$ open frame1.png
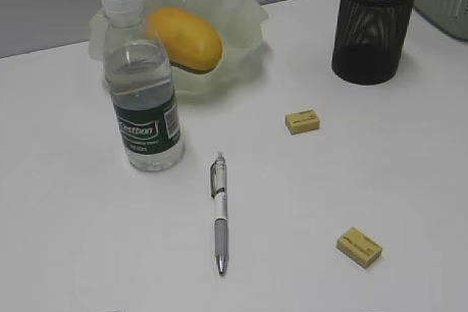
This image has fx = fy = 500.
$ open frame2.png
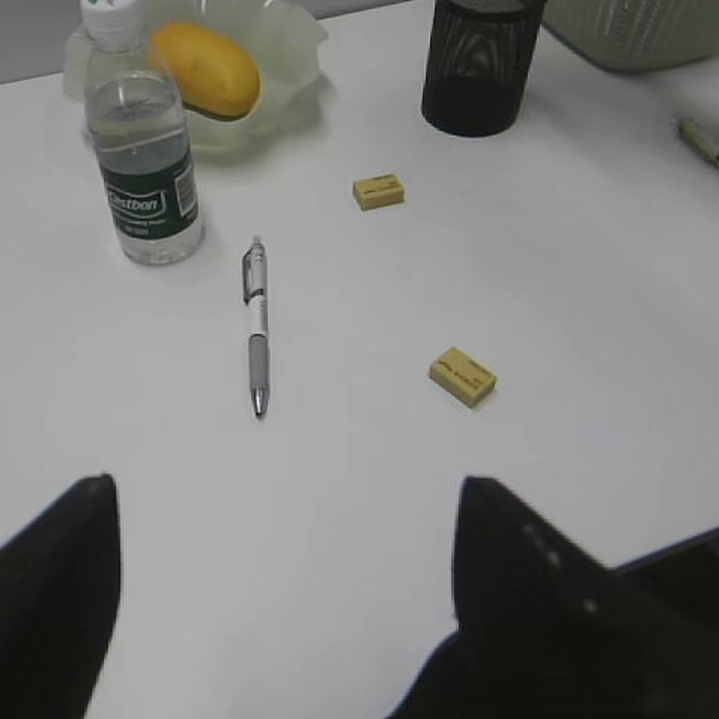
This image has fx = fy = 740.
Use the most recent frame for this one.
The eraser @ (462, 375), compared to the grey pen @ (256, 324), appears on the right side in the image.
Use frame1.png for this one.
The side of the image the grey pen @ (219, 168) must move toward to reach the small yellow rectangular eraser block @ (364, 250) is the right.
